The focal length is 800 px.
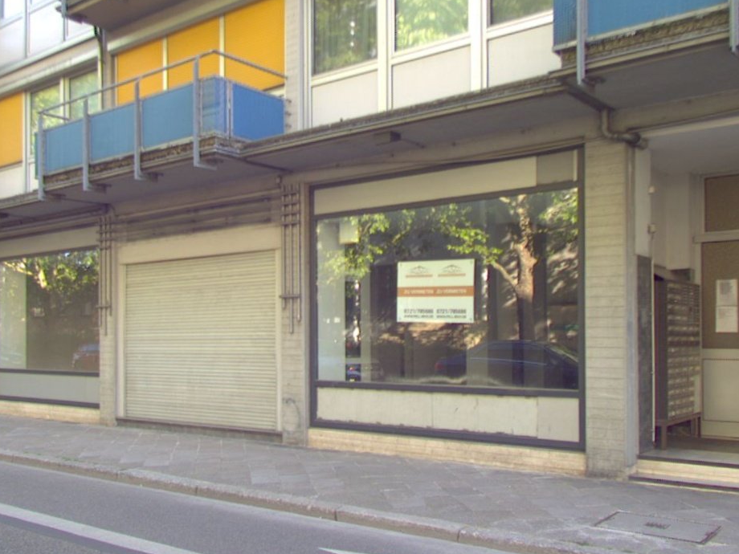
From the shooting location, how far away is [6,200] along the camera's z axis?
1485 centimetres

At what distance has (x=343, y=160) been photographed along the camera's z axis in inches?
397

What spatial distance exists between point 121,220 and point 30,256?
2900 millimetres

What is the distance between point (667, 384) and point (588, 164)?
239 centimetres

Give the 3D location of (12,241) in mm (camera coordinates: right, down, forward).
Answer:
(-6805, -686, 14630)

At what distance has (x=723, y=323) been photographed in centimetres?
999

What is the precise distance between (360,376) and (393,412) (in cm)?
236

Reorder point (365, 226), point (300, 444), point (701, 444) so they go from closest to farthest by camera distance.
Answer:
point (701, 444)
point (300, 444)
point (365, 226)

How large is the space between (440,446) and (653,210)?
131 inches

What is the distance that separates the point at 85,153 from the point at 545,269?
380 inches

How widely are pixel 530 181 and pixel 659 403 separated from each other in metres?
2.59

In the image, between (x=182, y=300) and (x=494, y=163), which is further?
(x=182, y=300)

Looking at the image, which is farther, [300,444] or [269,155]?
[300,444]

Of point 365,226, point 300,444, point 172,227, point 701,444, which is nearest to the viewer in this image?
point 701,444

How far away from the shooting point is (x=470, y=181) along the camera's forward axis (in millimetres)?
9256

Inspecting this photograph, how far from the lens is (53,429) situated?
40.8ft

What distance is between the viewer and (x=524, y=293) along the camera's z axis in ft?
65.9

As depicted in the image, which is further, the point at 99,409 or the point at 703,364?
the point at 99,409

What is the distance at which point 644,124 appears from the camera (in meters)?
8.18

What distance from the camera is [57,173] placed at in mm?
11362

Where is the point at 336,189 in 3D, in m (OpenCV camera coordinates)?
(-0.44, -1.08, 10.31)

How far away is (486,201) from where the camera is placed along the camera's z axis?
9337mm

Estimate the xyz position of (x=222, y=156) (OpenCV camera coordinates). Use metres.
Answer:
(-1.79, -1.42, 9.65)
